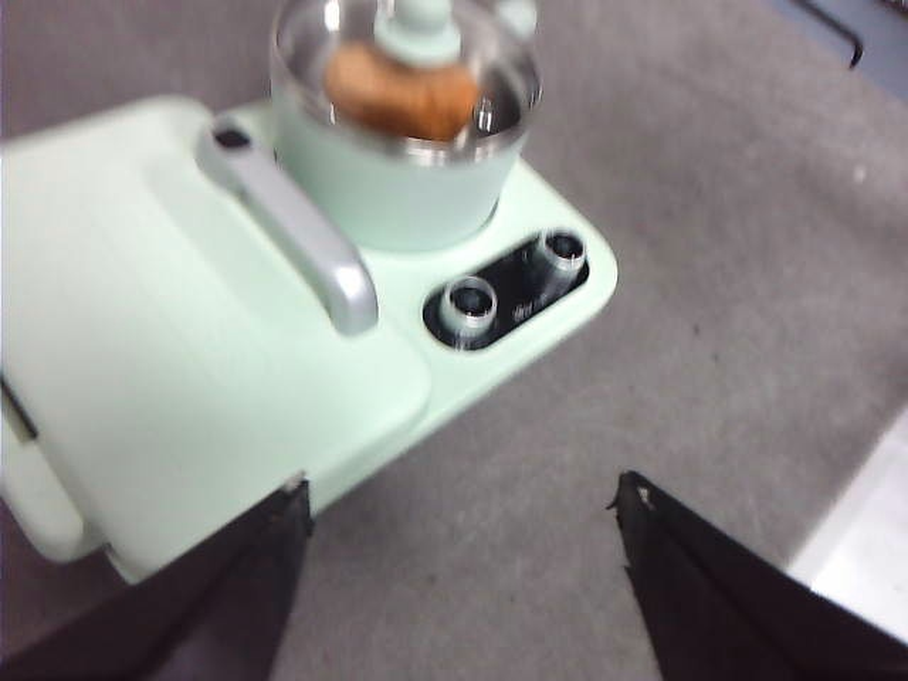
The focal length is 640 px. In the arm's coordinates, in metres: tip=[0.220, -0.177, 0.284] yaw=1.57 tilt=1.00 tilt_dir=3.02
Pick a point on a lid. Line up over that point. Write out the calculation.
Lid: at (427, 34)
Going straight down, the gripper lands: below the picture
Error right in the picture: about -0.006 m
Error up in the picture: about 0.296 m
Picture right, in the arm's axes = (cos(yaw), sin(yaw)) = (cos(1.57), sin(1.57)) = (0.001, 1.000)
Picture up, in the arm's axes = (-sin(yaw), cos(yaw)) = (-1.000, 0.001)
Move = error right * picture right + error up * picture up = -0.006 * (0.001, 1.000) + 0.296 * (-1.000, 0.001) = (-0.296, -0.006) m
Target = tip + move = (0.220, -0.177) + (-0.296, -0.006) = (-0.076, -0.183) m
Length of the move = sqrt((-0.296)^2 + (-0.006)^2) = 0.296 m
Already lined up (within 0.02 m)? 0.296 >= 0.02, so no
